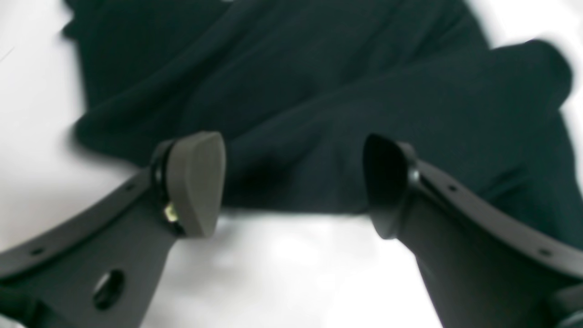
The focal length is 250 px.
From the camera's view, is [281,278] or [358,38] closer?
[281,278]

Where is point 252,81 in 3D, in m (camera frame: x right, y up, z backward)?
(-0.038, 0.079, -0.239)

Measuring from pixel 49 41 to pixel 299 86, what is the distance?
243 millimetres

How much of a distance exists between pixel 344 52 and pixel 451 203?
250 mm

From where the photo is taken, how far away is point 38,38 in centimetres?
23.5

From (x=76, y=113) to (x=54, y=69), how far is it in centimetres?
5.6

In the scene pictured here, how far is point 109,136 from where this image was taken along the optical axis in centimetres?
20.8

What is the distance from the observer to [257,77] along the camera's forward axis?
24.2 cm

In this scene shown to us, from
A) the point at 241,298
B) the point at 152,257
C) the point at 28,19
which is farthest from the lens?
the point at 28,19

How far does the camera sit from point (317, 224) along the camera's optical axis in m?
0.198

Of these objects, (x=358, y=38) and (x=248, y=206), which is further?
(x=358, y=38)

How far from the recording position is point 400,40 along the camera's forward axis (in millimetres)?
292

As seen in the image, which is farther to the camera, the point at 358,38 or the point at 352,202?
the point at 358,38

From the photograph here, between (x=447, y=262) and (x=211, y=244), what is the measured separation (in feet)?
0.515

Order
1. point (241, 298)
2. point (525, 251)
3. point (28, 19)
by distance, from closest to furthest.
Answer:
point (525, 251)
point (241, 298)
point (28, 19)

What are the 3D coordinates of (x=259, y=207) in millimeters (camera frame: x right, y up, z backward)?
(-25, -33, -195)

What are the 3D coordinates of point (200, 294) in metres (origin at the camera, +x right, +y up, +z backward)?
(-0.063, -0.090, -0.172)

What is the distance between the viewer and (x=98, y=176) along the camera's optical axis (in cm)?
19.5

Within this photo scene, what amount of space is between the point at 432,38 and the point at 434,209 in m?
0.312

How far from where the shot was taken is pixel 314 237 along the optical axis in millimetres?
195

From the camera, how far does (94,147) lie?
0.668 feet

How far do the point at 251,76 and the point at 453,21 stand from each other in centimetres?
27.8

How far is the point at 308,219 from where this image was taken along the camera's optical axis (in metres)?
0.197
